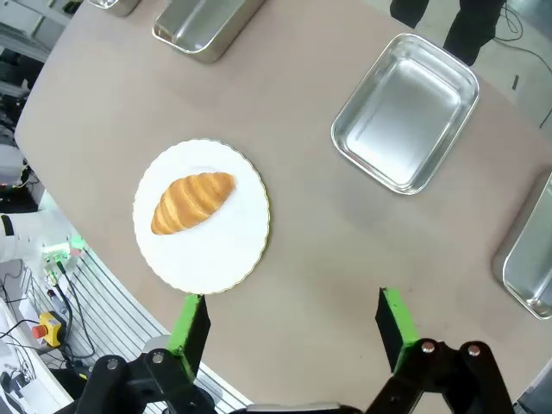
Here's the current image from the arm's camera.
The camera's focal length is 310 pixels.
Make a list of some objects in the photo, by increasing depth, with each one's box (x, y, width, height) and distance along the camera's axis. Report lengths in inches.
silver metal tray: [492, 170, 60, 149], 13.1 in
silver metal tray: [331, 34, 148, 160], 14.5 in
croissant: [151, 172, 84, 63], 16.2 in
white plate: [133, 139, 137, 155], 16.5 in
silver metal tray: [153, 0, 112, 63], 17.0 in

